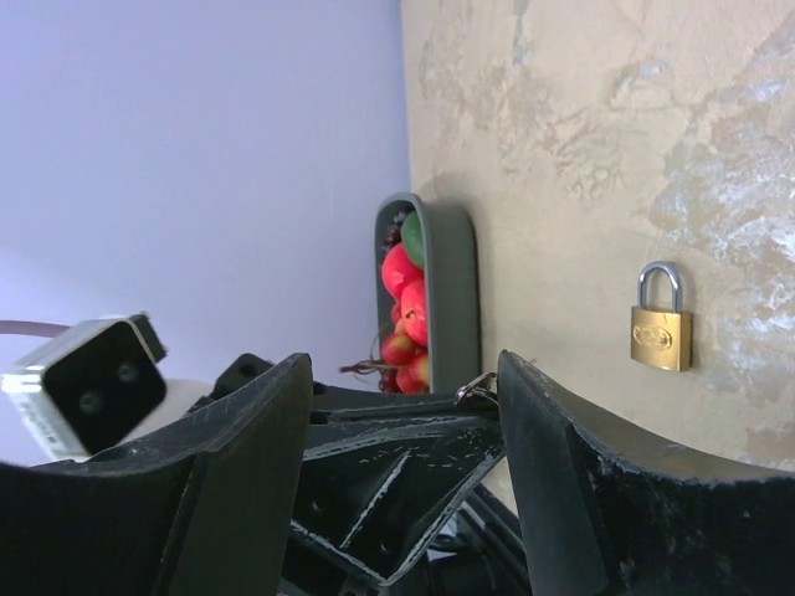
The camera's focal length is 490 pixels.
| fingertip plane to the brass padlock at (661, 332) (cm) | 7 |
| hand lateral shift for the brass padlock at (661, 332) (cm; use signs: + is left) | -14 |
